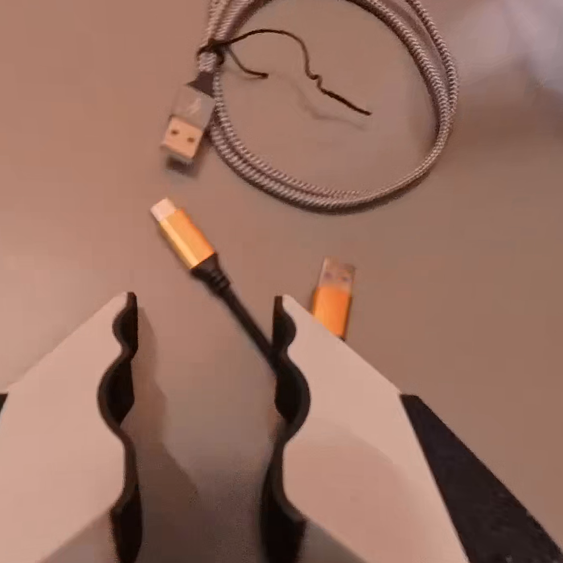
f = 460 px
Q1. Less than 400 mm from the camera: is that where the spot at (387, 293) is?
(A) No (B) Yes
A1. (B)

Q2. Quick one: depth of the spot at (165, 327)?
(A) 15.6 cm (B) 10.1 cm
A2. (A)

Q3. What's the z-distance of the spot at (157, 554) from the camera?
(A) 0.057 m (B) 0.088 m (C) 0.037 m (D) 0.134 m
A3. (D)

